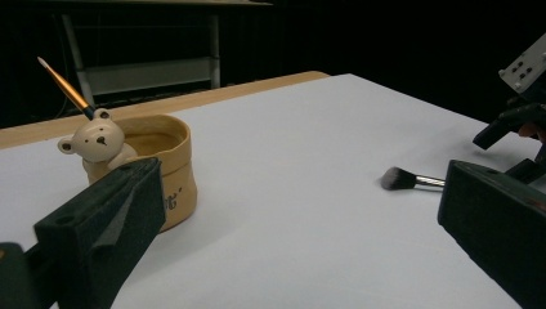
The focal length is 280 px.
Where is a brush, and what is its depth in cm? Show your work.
Location: (398, 179)
Edge pixels: (381, 178), (435, 178)
Size in the image = 435 - 381 = 54 px
Actual size ≈ 6.2 cm
Distance from the camera = focal length · actual size / size in the image = 280 · 6.2 / 54 = 32.1 cm
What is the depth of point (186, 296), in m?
0.189
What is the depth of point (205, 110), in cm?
43.6
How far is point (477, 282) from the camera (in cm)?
22.0
